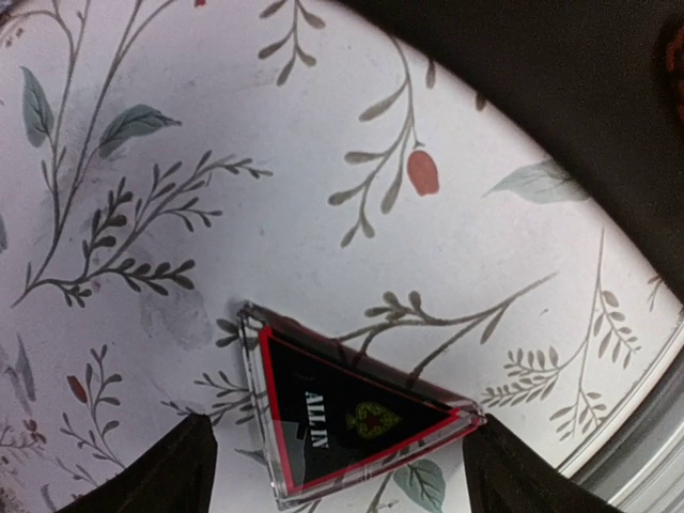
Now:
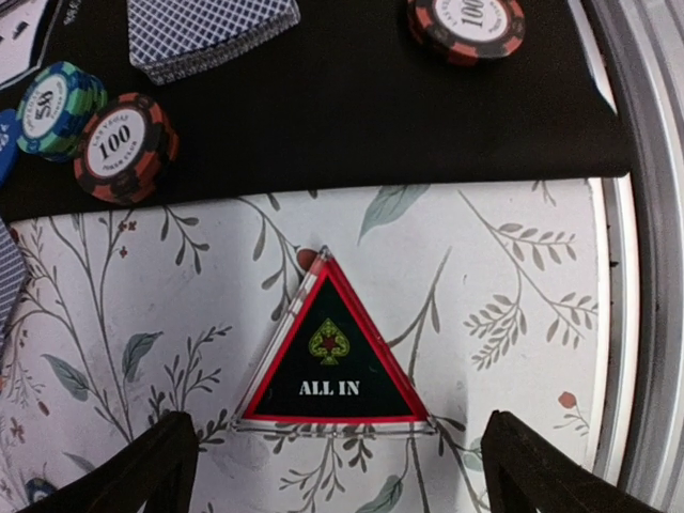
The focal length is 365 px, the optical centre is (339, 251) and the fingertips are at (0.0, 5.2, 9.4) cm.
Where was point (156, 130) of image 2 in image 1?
out of view
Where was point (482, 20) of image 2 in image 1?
out of view
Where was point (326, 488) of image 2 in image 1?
[244, 413]
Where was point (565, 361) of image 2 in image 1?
[544, 446]
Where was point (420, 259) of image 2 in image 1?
[526, 260]
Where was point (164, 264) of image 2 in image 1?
[242, 45]
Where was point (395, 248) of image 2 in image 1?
[514, 231]
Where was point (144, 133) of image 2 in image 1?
out of view
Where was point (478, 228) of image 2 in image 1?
[590, 275]
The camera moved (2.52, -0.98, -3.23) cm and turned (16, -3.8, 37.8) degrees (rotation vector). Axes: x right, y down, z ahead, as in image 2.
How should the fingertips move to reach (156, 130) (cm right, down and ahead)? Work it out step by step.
Match in image 1: out of view, so can't triangulate
Depth by eye ≈ 10.4 cm
Right of the camera ≈ -5.9 cm
Down from the camera ≈ -3.9 cm
Offset = (right, down, depth) - fingertips = (-5.9, -3.9, 10.4) - (0.0, 5.2, 9.4) = (-5.9, -9.1, 1.0) cm
Would the fingertips close on that exact spot? no
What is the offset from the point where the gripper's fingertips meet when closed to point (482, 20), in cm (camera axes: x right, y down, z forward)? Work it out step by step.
Match in image 1: out of view, so can't triangulate
Depth by eye ≈ 10.0 cm
Right of the camera ≈ 4.9 cm
Down from the camera ≈ -7.8 cm
Offset = (right, down, depth) - fingertips = (4.9, -7.8, 10.0) - (0.0, 5.2, 9.4) = (4.9, -13.0, 0.6) cm
Would the fingertips close on that exact spot? no
